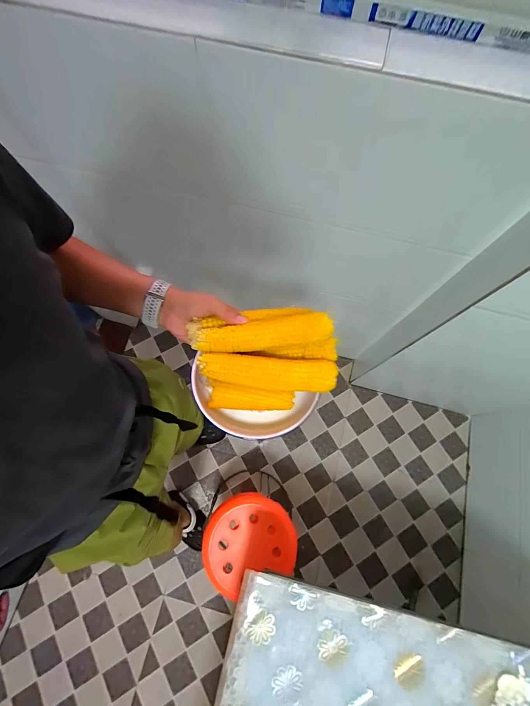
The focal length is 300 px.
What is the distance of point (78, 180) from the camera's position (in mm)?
782

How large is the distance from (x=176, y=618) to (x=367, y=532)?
874 millimetres

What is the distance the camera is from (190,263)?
1.11m

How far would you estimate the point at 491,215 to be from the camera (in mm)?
585

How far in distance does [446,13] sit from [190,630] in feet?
6.12

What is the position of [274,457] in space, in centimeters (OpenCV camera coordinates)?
(4.5, 49.1, 140.3)

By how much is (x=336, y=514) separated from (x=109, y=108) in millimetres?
1570

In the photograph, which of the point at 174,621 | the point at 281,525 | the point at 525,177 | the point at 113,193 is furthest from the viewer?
the point at 174,621

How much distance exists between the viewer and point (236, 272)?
1.09m

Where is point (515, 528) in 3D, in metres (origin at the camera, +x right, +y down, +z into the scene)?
(1.038, 0.728, 1.242)

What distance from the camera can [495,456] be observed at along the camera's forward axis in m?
1.37

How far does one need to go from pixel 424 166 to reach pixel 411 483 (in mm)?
1329

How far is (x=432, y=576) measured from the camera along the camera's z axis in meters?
1.28

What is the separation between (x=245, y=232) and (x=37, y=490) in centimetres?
79.4

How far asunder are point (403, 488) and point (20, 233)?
1.59m

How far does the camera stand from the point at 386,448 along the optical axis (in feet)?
4.69

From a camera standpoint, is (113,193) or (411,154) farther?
(113,193)

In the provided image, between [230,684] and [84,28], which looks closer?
[84,28]

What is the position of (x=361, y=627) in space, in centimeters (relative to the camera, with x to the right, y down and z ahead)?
(19.9, 56.9, 62.0)

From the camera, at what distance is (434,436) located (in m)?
1.47

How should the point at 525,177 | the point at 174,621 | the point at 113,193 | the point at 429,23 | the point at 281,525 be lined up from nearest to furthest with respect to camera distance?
the point at 429,23 < the point at 525,177 < the point at 113,193 < the point at 281,525 < the point at 174,621

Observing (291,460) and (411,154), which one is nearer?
(411,154)

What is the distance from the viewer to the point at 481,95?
1.361ft
